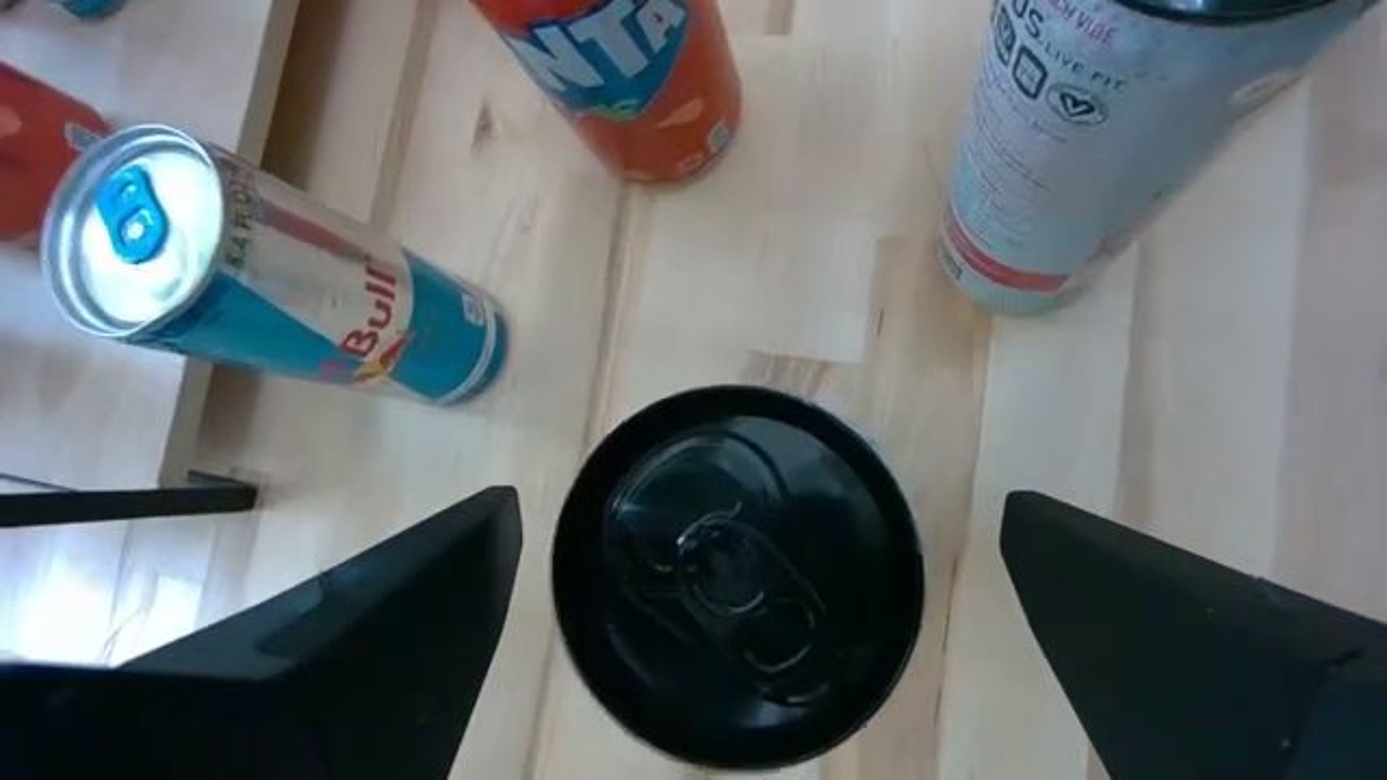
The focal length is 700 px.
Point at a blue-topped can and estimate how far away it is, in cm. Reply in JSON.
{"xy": [204, 267], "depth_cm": 15.5}
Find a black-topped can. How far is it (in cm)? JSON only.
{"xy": [740, 562], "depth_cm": 10.1}
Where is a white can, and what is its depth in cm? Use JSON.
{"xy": [1123, 83], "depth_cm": 11.2}
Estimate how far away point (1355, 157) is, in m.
0.228
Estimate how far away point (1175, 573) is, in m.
0.076
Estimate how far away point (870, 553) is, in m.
0.098
